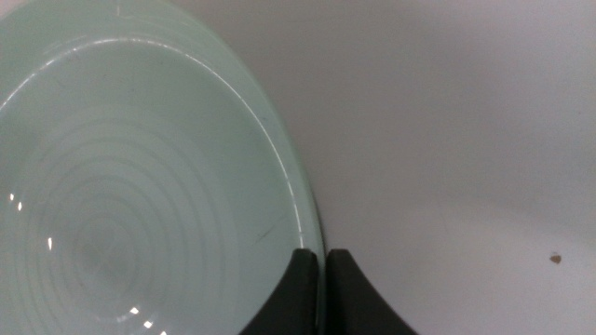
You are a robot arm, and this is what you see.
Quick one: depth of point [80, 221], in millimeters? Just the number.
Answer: 177
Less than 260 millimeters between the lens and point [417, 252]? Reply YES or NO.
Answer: YES.
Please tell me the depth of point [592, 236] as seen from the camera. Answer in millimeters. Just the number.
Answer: 133
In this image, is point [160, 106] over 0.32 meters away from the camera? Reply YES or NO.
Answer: NO.
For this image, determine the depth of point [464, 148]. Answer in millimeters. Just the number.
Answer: 146
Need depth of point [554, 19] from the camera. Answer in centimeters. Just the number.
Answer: 14.1
